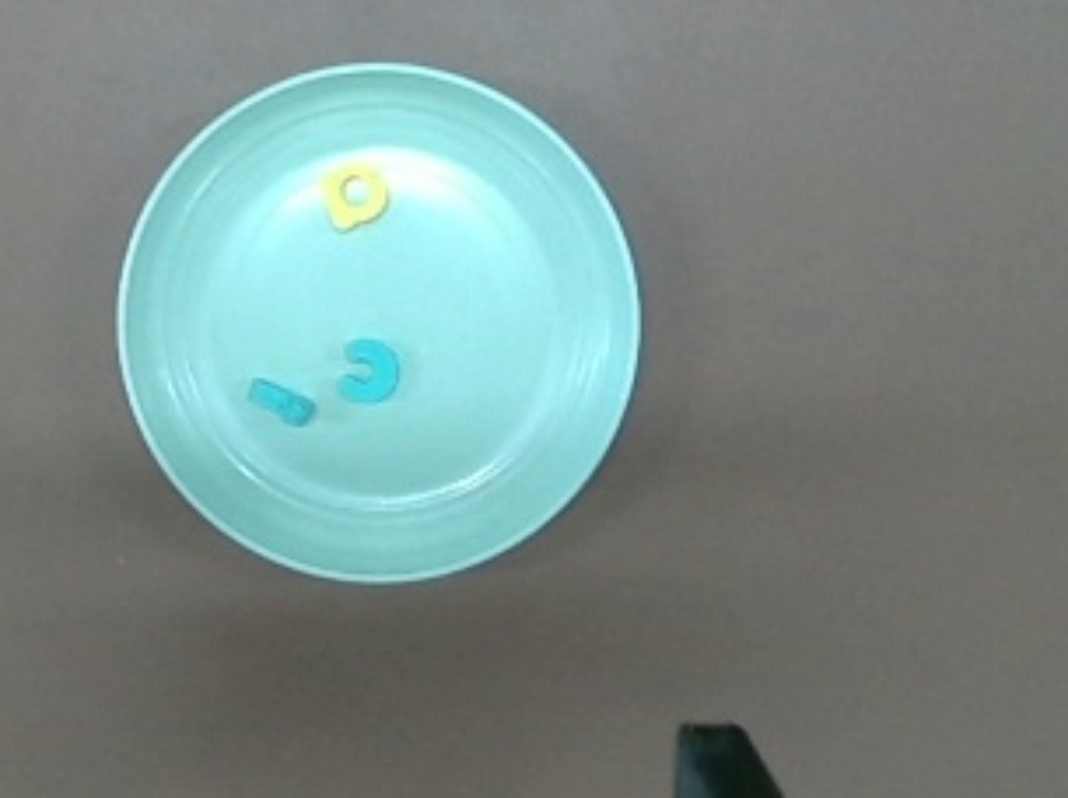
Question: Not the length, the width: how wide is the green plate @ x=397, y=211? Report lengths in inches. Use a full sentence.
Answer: The width of the green plate @ x=397, y=211 is 7.8in.

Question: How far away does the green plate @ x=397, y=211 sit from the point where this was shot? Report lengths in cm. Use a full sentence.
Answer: The green plate @ x=397, y=211 sits 53.2cm from the camera.

